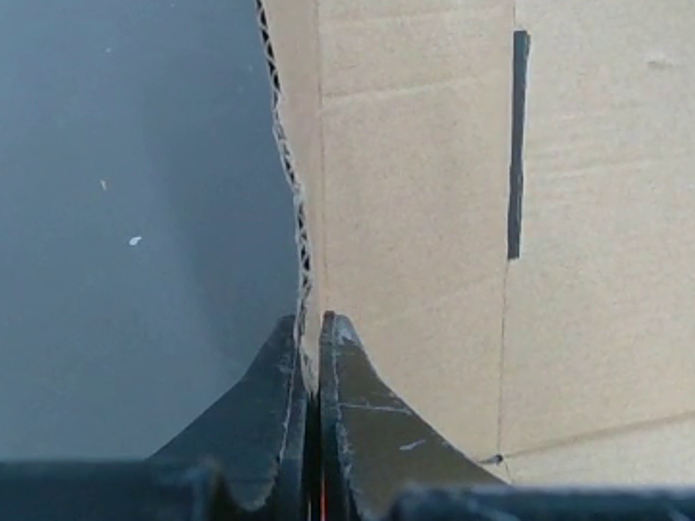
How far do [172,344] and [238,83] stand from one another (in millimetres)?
101

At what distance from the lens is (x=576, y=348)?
8.60 inches

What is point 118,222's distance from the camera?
0.774 ft

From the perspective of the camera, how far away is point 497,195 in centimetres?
19.3

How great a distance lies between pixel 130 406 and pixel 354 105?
4.28 inches

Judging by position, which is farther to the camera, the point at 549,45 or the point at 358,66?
the point at 549,45

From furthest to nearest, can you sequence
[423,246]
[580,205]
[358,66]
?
[580,205], [423,246], [358,66]

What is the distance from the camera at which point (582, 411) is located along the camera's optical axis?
22.6 centimetres

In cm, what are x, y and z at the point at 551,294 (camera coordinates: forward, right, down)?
(21.0, 5.6, 0.9)

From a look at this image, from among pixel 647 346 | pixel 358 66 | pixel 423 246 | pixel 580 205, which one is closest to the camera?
pixel 358 66

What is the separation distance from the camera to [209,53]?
0.273 metres

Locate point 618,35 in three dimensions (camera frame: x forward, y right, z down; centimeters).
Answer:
(19.3, 6.9, -5.7)

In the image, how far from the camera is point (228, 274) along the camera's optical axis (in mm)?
235

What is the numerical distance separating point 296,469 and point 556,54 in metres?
0.143

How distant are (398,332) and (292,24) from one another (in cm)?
7.9

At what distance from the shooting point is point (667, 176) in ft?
0.691

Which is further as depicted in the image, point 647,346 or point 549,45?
point 647,346

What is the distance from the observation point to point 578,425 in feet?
0.743

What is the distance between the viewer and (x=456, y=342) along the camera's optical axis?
0.199m

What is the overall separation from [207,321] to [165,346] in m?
0.015

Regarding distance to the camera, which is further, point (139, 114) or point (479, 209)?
point (139, 114)

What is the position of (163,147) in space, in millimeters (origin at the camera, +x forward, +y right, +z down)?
(251, -62, -38)

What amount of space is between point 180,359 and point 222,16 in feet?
0.449
